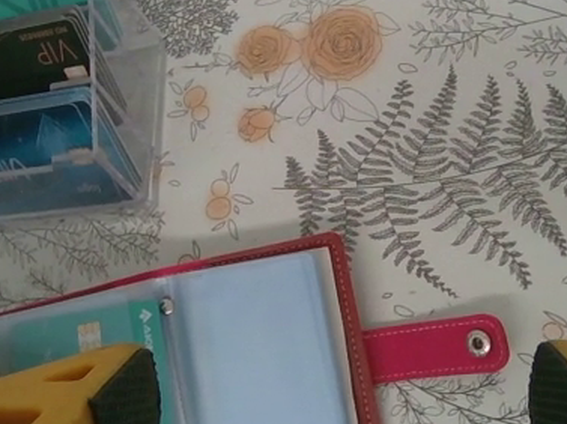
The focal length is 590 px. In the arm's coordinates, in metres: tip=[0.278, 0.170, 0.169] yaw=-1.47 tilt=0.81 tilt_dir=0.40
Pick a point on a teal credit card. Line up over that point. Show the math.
Teal credit card: pixel (41, 342)
Spot straight below the gripper: (456, 357)
Gap right in the picture ≈ -0.164 m
Gap up in the picture ≈ 0.006 m
Picture right, in the arm's axes = (cos(yaw), sin(yaw)) = (cos(-1.47), sin(-1.47)) = (0.101, -0.995)
Picture up, in the arm's axes = (-sin(yaw), cos(yaw)) = (0.995, 0.101)
Move = gap right × picture right + gap up × picture up = -0.164 × (0.101, -0.995) + 0.006 × (0.995, 0.101) = (-0.011, 0.164) m
Goal = tip + move = (0.278, 0.170) + (-0.011, 0.164) = (0.267, 0.334) m
Distance to move = √((-0.011)² + 0.164²) = 0.164 m
Lined up to begin with (within 0.02 m)? 0.164 ≥ 0.02, so no
